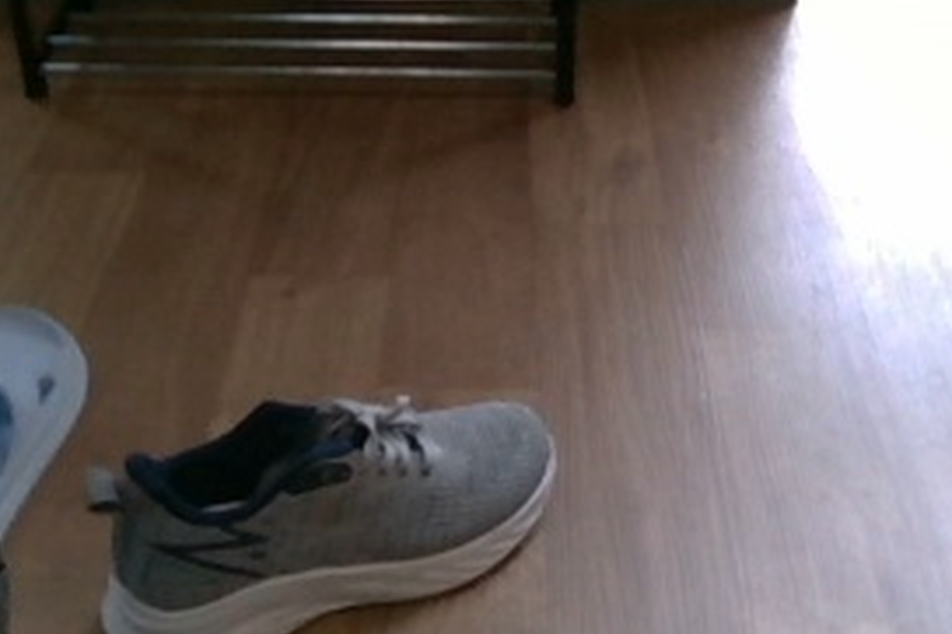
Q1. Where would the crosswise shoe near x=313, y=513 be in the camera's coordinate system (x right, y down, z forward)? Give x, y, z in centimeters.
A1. (-8.0, 12.2, 69.9)

